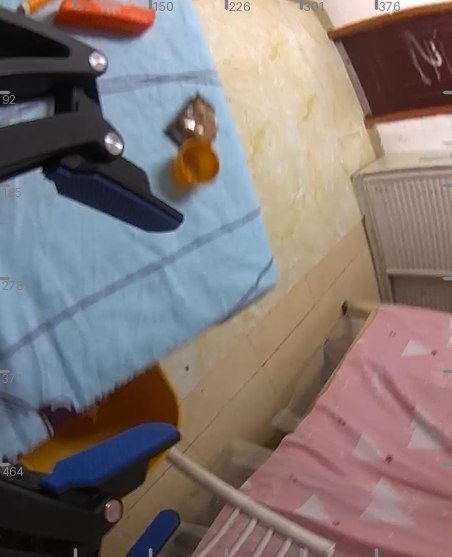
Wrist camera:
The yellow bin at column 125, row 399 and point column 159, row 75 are 0.48 m apart.
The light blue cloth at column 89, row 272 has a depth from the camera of 0.22 m.
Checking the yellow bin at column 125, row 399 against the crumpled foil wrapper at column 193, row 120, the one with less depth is the crumpled foil wrapper.
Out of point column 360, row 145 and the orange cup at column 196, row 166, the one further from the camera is point column 360, row 145.
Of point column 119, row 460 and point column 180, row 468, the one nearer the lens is point column 119, row 460.
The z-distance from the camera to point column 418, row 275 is 1.95 m.
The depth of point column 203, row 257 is 0.29 m.
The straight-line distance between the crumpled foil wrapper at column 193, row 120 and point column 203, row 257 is 0.13 m.
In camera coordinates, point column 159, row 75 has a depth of 0.25 m.
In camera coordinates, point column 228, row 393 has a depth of 1.30 m.
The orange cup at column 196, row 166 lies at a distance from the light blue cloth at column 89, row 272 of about 0.13 m.
